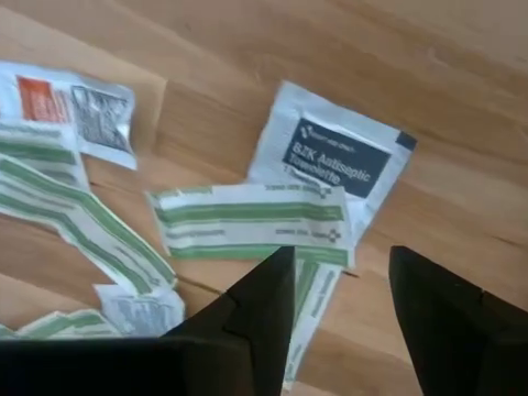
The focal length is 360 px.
Input: Tap the dark-blue label at (332, 157) on its right side, camera view. Does the dark-blue label at (332, 157) end up farther or closer, relative to the white packet at (41, 94)?
Output: Closer.
Input: If something struck the green-and-white strip at (12, 190) on its right as seen in the photo, would the green-and-white strip at (12, 190) move toward the middle or the edge of the frame?
Output: The edge.
Input: To get the green-and-white strip at (12, 190) closer to the gripper, should someone slide it right or left in the camera image?
Output: Right.
Input: In pixel coordinates, is x of the dark-blue label at (332, 157) minus x of the white packet at (41, 94) negative or positive?
Output: Positive.
